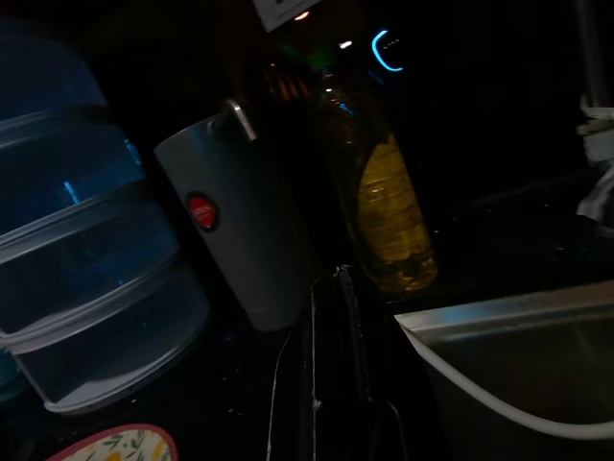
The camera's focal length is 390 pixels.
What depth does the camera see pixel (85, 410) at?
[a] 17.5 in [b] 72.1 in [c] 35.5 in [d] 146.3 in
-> [a]
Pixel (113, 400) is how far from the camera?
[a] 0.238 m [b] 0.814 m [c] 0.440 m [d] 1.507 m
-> [c]
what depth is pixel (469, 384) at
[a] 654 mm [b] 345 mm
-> [b]
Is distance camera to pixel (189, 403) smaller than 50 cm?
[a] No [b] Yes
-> [b]
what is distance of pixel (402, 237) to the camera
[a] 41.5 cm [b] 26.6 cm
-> [a]
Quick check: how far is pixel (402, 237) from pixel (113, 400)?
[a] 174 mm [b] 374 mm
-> [b]
